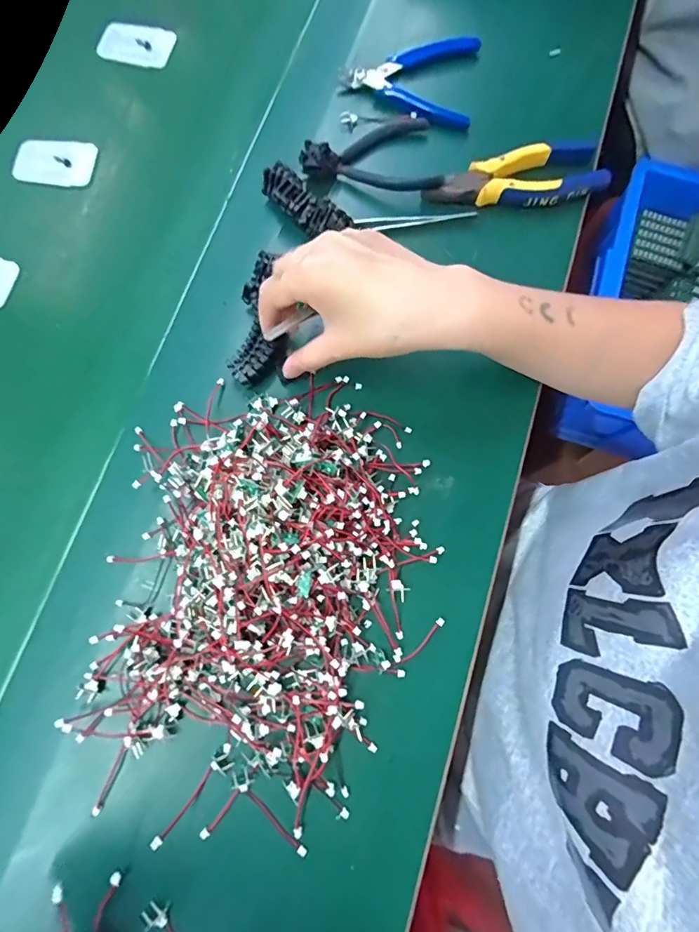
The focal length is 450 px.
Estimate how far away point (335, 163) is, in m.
0.373
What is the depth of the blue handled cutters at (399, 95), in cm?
41.2
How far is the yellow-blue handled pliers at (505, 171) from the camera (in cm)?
38.5
